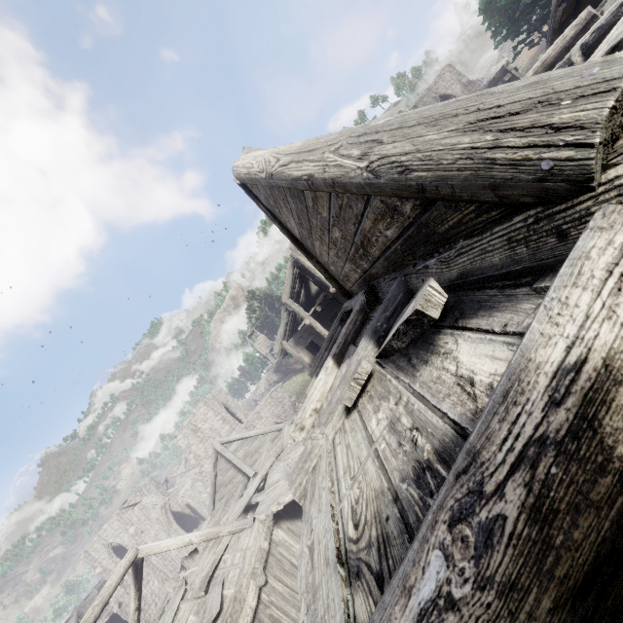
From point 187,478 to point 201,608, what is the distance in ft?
128

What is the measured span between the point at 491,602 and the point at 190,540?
15.8 m

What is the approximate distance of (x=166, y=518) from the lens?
30078 mm

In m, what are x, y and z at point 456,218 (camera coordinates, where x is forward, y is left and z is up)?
(1.66, -0.77, 0.50)

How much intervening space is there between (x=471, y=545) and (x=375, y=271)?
3.57m

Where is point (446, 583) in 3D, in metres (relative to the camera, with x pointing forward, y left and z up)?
(0.76, -0.33, -0.66)

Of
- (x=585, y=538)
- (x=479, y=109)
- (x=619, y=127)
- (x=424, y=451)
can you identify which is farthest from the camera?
(x=424, y=451)

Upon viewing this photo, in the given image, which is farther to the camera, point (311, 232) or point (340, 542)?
point (311, 232)

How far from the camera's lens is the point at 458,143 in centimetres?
125

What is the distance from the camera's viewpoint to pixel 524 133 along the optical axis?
3.34 ft

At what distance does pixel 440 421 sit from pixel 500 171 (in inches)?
40.6

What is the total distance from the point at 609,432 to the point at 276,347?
20172mm

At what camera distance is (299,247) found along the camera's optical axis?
22.9 feet

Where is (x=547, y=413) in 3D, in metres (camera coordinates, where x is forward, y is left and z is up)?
(0.76, -0.57, -0.25)

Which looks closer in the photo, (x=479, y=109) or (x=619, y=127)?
(x=619, y=127)

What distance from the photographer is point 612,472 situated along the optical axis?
0.69 m

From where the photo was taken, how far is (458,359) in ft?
4.99

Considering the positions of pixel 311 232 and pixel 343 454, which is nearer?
pixel 343 454

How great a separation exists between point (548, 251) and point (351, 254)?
3159 millimetres

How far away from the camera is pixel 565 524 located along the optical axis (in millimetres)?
693

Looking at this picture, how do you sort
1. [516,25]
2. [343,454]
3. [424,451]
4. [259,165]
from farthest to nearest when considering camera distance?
[516,25] > [259,165] > [343,454] > [424,451]

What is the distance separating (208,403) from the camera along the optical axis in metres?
31.0

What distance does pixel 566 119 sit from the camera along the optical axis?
2.99 feet
